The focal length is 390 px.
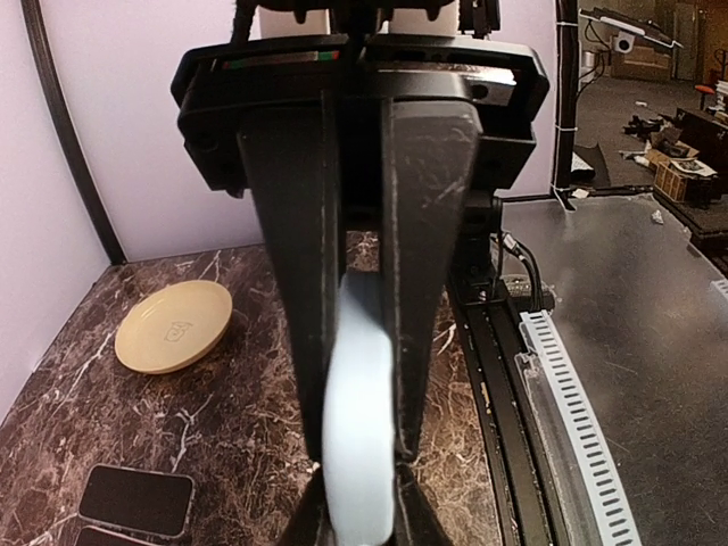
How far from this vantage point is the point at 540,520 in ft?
0.89

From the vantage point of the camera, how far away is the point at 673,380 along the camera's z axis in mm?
346

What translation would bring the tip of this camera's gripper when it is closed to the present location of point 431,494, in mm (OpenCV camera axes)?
(68, 148, 224)

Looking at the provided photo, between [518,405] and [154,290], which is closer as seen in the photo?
[518,405]

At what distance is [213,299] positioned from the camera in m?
0.58

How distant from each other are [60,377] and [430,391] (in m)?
0.57

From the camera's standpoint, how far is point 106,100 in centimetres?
63.5

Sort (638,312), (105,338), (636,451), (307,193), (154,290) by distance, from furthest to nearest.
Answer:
(154,290)
(105,338)
(638,312)
(636,451)
(307,193)

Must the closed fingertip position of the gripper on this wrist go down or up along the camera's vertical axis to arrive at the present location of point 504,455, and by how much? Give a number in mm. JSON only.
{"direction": "down", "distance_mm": 122}

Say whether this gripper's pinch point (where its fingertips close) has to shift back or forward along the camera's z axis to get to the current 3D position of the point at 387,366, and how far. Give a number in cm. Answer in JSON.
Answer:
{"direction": "back", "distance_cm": 2.1}

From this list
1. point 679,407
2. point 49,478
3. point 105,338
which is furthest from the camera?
point 105,338

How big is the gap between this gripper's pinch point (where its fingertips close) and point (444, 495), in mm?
277

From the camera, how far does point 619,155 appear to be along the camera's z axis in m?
2.70

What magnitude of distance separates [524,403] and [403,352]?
1.206 feet

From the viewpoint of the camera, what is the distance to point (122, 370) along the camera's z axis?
1.640 feet

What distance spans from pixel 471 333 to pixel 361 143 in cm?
42.3

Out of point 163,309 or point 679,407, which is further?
point 163,309

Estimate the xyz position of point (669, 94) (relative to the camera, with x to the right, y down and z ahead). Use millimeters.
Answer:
(4592, -2622, 3975)

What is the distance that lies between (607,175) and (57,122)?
3157mm

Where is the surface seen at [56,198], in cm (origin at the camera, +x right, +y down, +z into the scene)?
(-62.7, -16.0, 64.4)

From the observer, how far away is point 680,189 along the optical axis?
208.3cm

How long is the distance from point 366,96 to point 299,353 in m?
0.06

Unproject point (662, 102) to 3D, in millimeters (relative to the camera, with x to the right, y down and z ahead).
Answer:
(4094, -2283, 3710)

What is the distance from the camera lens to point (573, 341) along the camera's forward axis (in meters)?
0.43

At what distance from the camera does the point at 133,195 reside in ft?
2.50

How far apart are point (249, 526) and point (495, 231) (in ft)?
1.50
